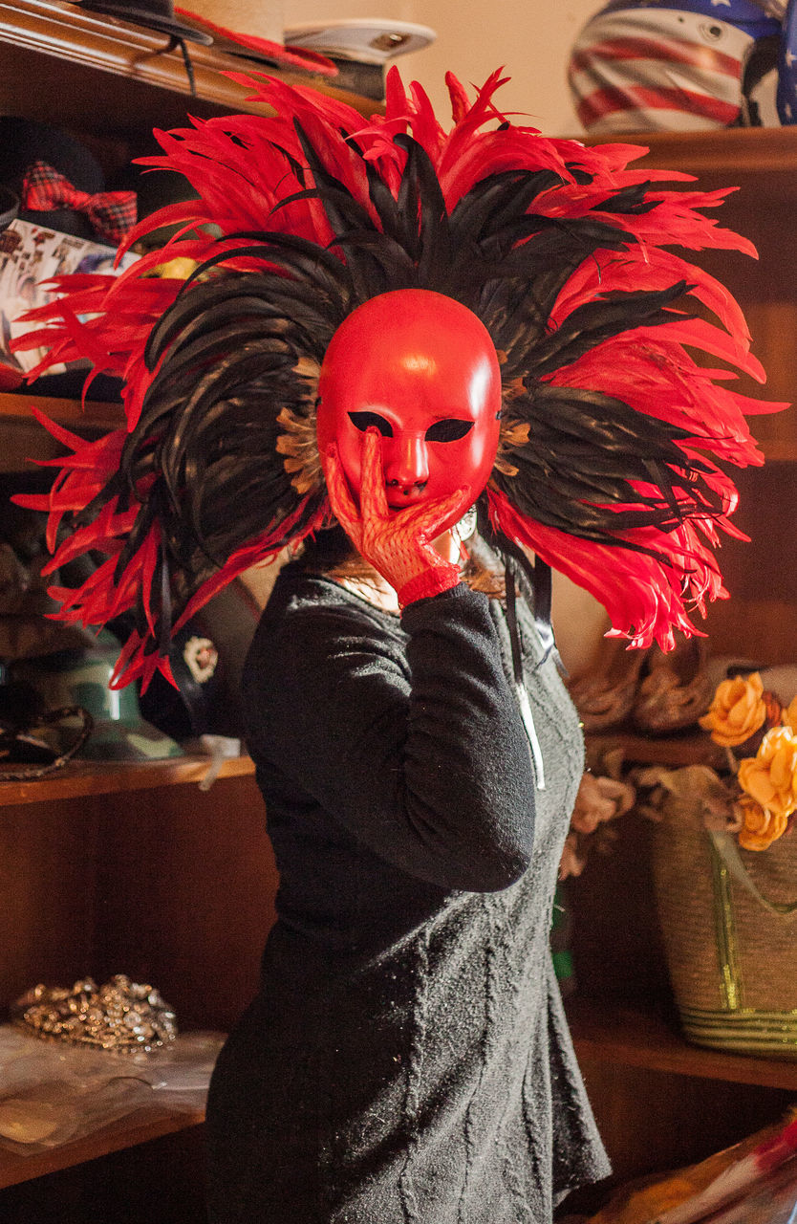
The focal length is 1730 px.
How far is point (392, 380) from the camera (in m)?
1.512
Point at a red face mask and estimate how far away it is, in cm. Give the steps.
Location: (412, 397)
Opposite edges: (385, 294), (446, 524)
Apparent size = √((446 − 385)² + (524 − 294)²) = 238 px
Actual size ≈ 21.1 cm
Depth = focal length × actual size / apparent size = 1730 × 21.1 / 238 = 153.4 cm
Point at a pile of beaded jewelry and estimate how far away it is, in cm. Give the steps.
Location: (99, 1015)
Opposite edges: (13, 1008), (175, 1021)
Apparent size = √((175 − 13)² + (1021 − 1008)²) = 163 px
Actual size ≈ 20.8 cm
Depth = focal length × actual size / apparent size = 1730 × 20.8 / 163 = 220.8 cm
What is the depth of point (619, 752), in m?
2.411
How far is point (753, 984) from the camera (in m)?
2.273
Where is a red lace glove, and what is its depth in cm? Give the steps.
Location: (393, 528)
Opposite edges: (331, 446), (441, 590)
Apparent size = √((441 − 331)² + (590 − 446)²) = 181 px
Actual size ≈ 16.3 cm
Depth = focal length × actual size / apparent size = 1730 × 16.3 / 181 = 155.8 cm
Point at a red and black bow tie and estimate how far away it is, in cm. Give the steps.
Location: (93, 207)
Opposite edges: (23, 179), (135, 223)
Apparent size = √((135 − 23)² + (223 − 179)²) = 120 px
Actual size ≈ 13.9 cm
Depth = focal length × actual size / apparent size = 1730 × 13.9 / 120 = 200.4 cm
